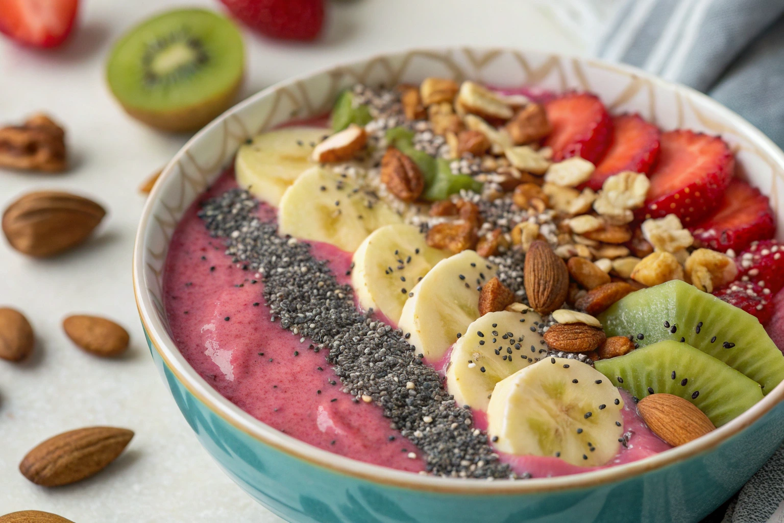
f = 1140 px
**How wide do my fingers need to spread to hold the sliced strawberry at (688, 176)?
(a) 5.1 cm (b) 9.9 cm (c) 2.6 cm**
(c)

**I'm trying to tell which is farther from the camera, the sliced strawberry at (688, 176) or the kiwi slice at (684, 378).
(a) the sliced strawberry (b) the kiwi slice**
(a)

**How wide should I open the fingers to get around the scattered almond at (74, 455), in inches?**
0.5 in.

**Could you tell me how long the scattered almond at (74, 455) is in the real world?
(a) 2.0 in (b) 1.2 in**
(b)

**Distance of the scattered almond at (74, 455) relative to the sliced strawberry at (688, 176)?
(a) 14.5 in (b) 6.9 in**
(b)

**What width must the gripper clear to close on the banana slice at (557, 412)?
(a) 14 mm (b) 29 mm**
(b)

